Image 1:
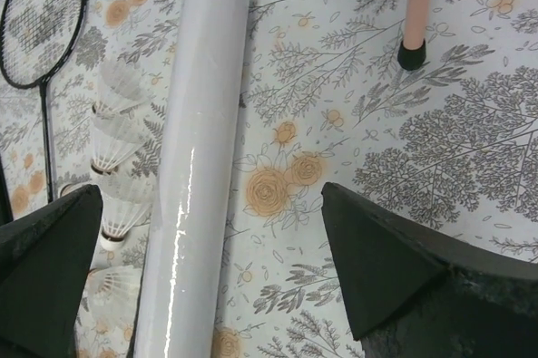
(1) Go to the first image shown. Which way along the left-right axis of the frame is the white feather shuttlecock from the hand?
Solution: Left
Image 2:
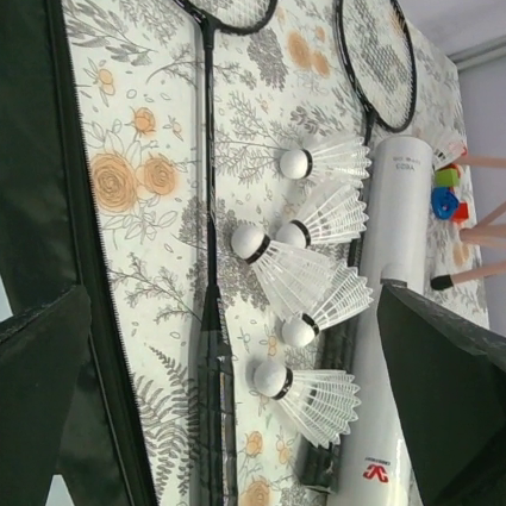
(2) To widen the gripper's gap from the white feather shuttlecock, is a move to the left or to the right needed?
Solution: Left
